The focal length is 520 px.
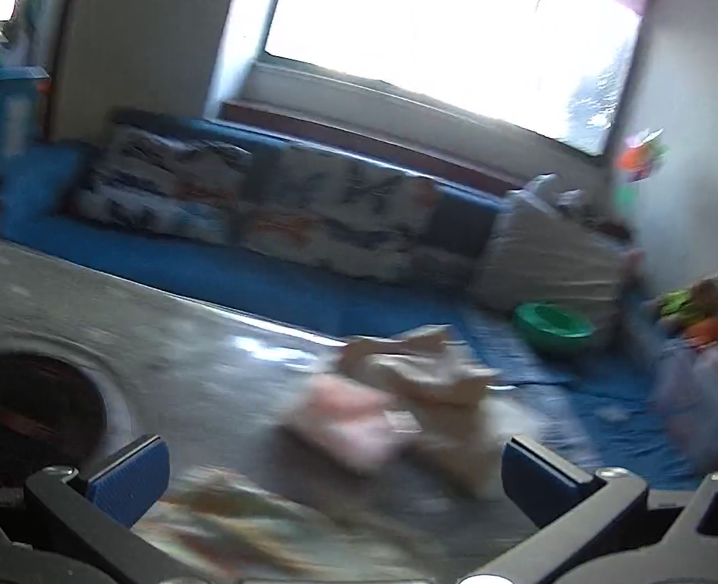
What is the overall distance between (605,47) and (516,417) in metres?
2.776

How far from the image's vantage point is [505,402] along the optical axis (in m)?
0.681

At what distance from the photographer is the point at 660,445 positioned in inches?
50.85

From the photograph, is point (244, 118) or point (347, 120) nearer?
point (244, 118)

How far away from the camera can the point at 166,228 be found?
1.750 metres

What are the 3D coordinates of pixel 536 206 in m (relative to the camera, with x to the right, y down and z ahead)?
(0.724, -0.349, 1.984)

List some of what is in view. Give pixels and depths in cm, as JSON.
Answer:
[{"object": "pink garment", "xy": [349, 416], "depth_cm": 50.4}, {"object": "patterned garment", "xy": [252, 517], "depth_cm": 38.2}]

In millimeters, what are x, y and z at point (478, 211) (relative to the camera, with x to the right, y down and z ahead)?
(487, -328, 2035)

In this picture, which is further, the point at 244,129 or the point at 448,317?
the point at 244,129

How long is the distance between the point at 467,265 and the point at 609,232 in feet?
2.720

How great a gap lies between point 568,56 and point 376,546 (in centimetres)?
294.5

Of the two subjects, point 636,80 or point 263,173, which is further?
point 636,80

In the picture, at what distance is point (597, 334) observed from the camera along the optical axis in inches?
73.71

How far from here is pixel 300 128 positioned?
2.262 m

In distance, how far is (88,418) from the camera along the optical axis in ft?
1.503

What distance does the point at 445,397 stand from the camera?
60.7 centimetres

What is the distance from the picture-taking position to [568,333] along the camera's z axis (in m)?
1.662

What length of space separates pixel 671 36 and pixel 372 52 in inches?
66.64
